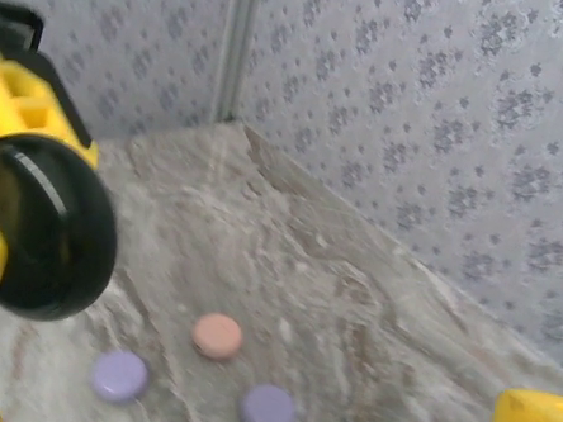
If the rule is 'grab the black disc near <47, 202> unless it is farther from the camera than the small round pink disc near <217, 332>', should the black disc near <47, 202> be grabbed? yes
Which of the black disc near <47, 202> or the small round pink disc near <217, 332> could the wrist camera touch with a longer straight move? the small round pink disc
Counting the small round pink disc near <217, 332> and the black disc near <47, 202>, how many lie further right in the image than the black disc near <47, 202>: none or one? one
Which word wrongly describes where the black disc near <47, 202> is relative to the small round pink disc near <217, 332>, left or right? right
